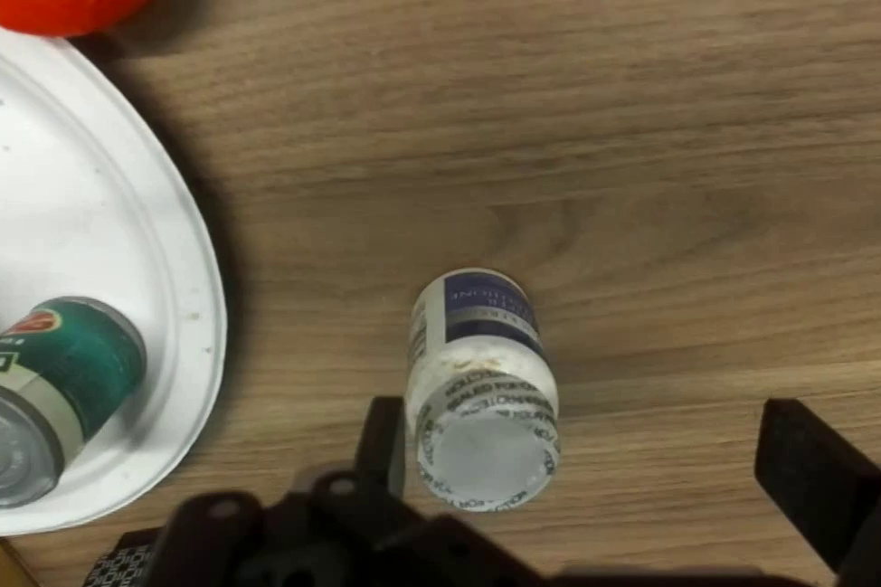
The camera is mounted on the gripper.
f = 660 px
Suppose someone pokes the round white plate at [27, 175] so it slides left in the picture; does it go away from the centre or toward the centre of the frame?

Away from the centre.

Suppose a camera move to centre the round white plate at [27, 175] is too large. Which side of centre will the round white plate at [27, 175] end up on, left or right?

Right.

